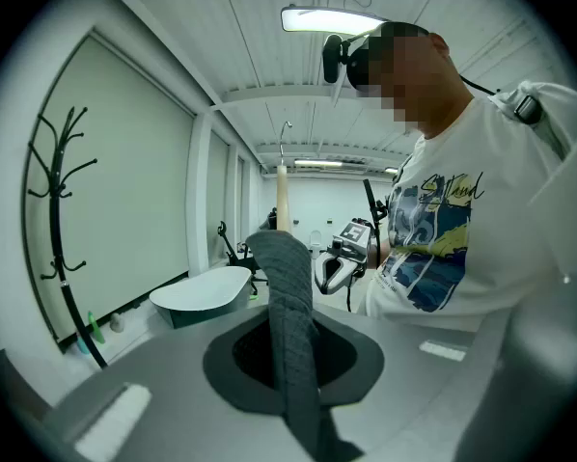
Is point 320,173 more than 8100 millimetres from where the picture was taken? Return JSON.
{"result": false}
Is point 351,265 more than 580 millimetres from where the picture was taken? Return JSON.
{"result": false}
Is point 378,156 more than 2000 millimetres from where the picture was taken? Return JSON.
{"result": true}
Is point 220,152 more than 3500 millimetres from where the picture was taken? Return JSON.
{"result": false}
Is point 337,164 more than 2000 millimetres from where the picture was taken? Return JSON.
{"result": true}
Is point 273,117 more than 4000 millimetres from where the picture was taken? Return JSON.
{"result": false}
